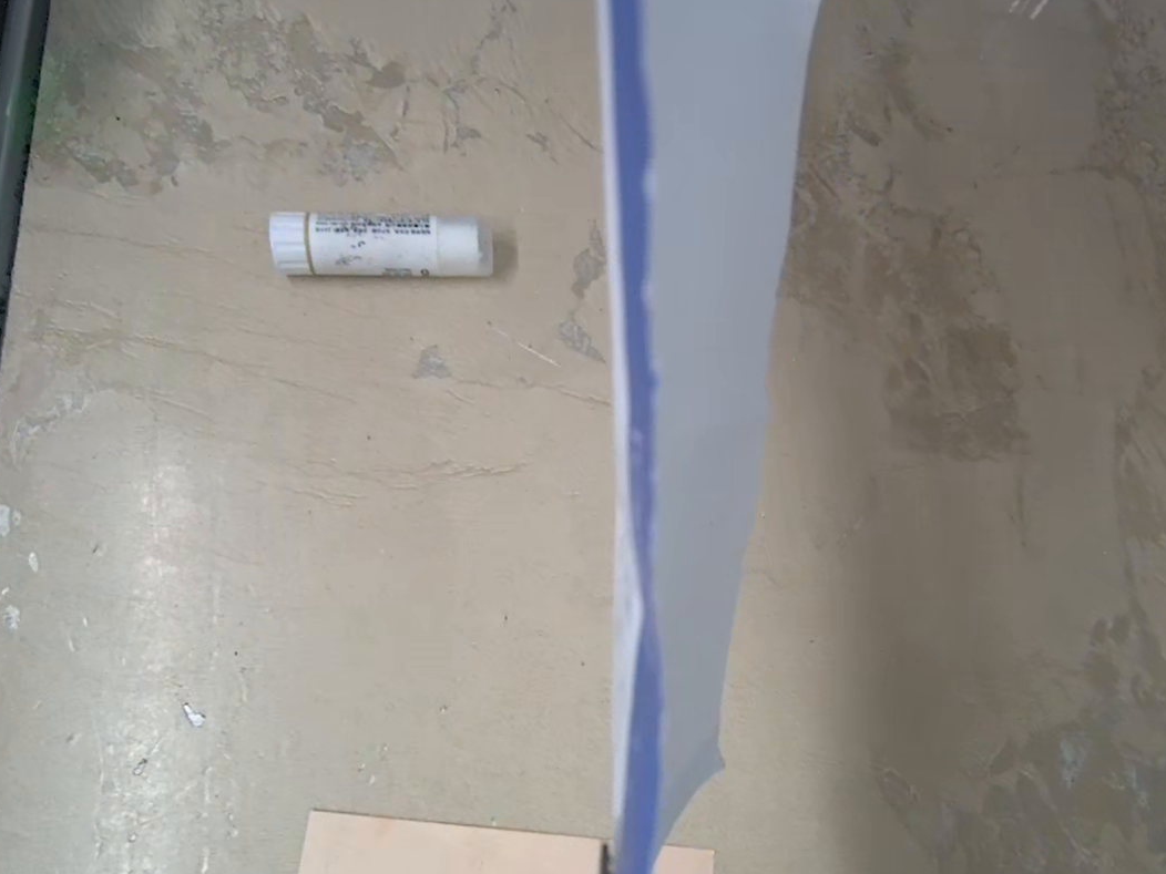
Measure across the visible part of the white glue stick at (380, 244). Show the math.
Actual size ≈ 9.8 cm
Edge pixels: (268, 243), (496, 247)
Size in the image = √((496 - 268)² + (247 - 243)²) = 228 px
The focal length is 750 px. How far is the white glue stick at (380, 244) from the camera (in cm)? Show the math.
Distance from the camera = focal length × actual size / size in the image = 750 × 9.8 / 228 = 32.2 cm
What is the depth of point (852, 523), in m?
0.362
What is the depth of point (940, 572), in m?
0.363
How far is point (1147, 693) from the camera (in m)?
0.365
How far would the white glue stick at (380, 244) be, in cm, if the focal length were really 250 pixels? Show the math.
Distance from the camera = focal length × actual size / size in the image = 250 × 9.8 / 228 = 10.7 cm
